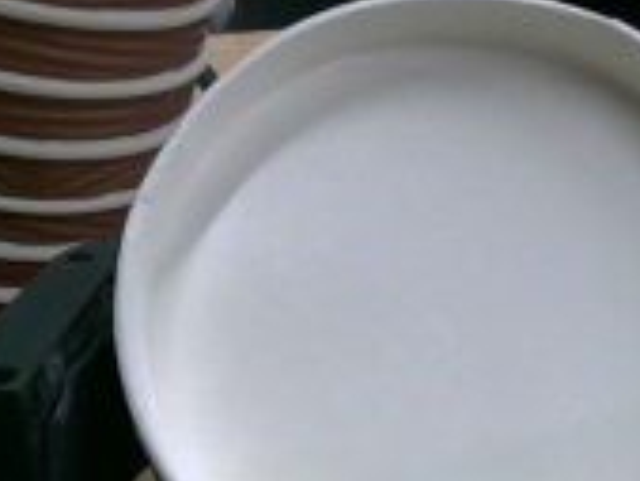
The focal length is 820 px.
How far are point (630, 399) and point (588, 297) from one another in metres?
0.01

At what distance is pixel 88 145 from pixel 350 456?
12.5 cm

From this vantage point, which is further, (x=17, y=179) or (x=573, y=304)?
(x=17, y=179)

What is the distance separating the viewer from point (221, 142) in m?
0.09

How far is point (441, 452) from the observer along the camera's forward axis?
0.09 meters

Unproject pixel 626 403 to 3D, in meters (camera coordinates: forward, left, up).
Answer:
(0.087, -0.033, -0.018)

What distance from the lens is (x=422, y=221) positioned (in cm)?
9.5

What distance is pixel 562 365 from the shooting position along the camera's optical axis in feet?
0.29

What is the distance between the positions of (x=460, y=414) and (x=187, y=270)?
34mm

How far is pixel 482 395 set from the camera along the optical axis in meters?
0.09

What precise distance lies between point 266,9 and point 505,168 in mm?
1609

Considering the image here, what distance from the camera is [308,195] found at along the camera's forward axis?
3.81 inches

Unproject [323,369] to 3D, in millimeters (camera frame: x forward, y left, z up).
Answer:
(90, -1, -14)

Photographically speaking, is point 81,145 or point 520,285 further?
point 81,145

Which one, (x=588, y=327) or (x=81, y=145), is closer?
(x=588, y=327)

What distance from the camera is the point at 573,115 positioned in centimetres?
9.7

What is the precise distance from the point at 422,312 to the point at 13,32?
0.12m

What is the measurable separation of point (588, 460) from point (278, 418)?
3.3 centimetres

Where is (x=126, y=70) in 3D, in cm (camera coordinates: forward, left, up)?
(18.6, 4.2, 3.8)

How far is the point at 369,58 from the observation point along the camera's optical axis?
3.80 inches

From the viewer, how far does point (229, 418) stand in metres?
0.09
